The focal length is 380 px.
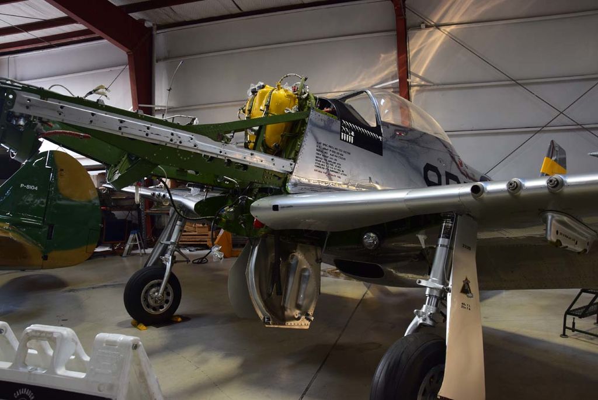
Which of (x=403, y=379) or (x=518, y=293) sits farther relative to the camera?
(x=518, y=293)

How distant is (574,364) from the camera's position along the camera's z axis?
3.06 meters

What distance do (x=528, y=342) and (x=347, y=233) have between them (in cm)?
216

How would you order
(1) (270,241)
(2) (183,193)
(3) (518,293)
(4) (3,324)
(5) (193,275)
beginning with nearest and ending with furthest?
(4) (3,324)
(1) (270,241)
(2) (183,193)
(3) (518,293)
(5) (193,275)

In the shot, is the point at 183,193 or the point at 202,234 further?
the point at 202,234

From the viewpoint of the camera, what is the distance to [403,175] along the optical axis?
3213 millimetres

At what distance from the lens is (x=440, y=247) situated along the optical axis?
2135mm

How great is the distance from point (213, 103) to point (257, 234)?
8.76 m

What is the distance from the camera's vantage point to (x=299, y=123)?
3.02 meters

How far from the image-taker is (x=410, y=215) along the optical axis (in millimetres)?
2143

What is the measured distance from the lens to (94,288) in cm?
604

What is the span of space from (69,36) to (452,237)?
13.5 meters

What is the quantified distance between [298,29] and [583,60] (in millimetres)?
7029

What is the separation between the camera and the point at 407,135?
3.42 metres

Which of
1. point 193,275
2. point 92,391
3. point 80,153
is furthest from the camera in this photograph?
point 193,275

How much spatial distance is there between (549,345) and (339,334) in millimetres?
1949

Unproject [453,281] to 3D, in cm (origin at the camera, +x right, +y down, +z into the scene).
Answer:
(81, 43, 199)

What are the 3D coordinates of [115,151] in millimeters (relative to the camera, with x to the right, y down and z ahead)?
(-1269, -338, 2621)

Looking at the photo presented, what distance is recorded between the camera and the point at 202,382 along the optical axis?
108 inches

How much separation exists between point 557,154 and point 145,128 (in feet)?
17.9

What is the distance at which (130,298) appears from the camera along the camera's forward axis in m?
3.98

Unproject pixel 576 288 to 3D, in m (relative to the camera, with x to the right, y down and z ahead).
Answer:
(2.30, 0.73, 3.14)

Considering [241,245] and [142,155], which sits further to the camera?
[241,245]
